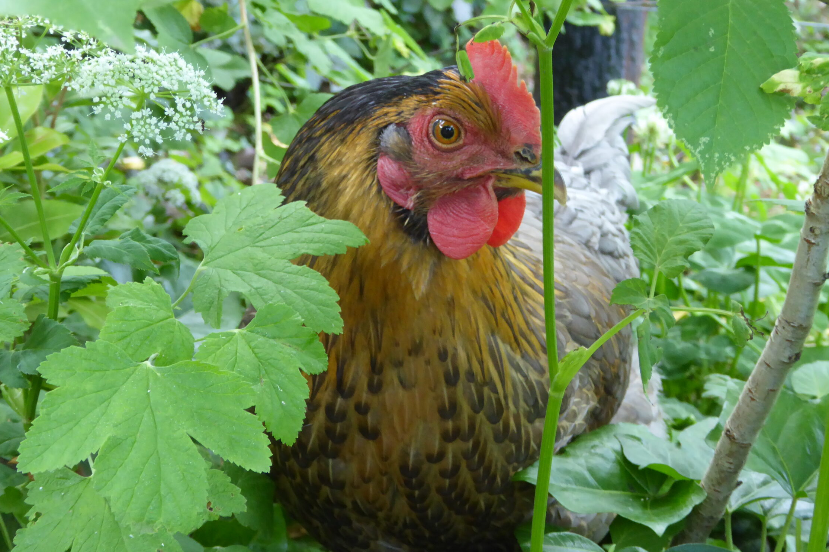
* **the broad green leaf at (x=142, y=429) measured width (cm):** 7.9
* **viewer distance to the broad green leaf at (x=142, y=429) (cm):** 37.0
